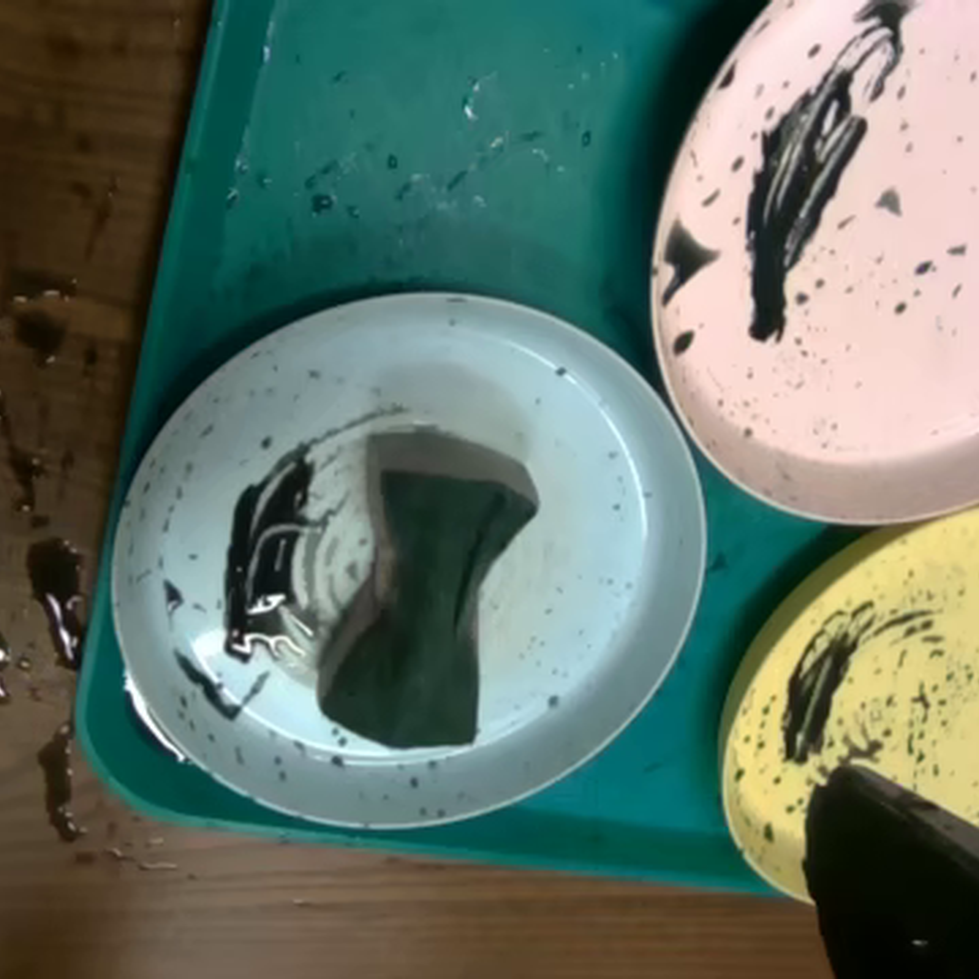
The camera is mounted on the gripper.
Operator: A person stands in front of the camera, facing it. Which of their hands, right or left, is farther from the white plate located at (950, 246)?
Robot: right
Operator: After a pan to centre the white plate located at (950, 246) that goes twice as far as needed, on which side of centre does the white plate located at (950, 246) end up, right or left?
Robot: left
